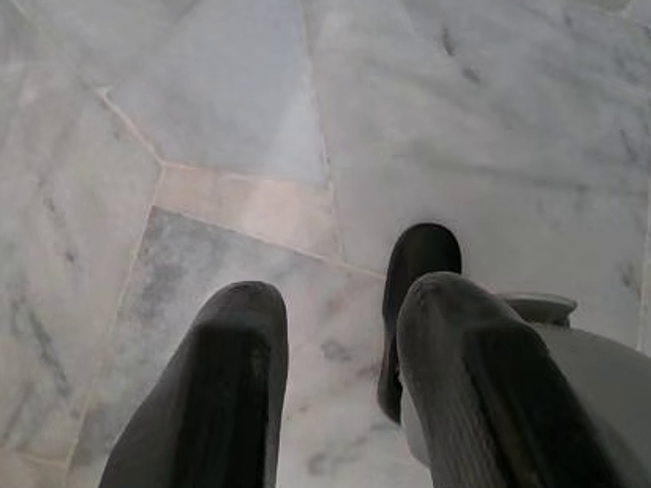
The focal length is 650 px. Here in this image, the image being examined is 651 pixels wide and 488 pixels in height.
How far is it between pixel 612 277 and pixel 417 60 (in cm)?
29.4

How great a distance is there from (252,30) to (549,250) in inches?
14.83

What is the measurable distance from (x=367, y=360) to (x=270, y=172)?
0.217 meters

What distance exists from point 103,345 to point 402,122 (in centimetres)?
39.1

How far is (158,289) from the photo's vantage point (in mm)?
671

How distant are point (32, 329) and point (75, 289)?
0.065 meters

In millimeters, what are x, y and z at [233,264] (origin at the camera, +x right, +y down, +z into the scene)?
(-96, 22, 666)

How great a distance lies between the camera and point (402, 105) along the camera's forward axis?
2.163 ft

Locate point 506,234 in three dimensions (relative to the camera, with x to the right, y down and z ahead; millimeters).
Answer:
(183, -9, 660)

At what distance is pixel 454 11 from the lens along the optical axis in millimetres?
659

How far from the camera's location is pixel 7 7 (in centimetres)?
67.3

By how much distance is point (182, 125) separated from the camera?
666 mm

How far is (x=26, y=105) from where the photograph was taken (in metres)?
0.674

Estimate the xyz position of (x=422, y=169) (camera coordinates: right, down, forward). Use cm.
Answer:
(9.8, -7.5, 66.0)

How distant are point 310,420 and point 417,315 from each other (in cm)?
59.2

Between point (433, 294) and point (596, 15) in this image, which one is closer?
point (433, 294)

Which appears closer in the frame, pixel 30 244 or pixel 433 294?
pixel 433 294

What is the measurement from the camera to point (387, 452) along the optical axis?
0.666m

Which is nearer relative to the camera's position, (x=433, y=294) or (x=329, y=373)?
(x=433, y=294)

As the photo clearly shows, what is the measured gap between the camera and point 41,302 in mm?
678

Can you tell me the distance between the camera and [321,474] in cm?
66.7
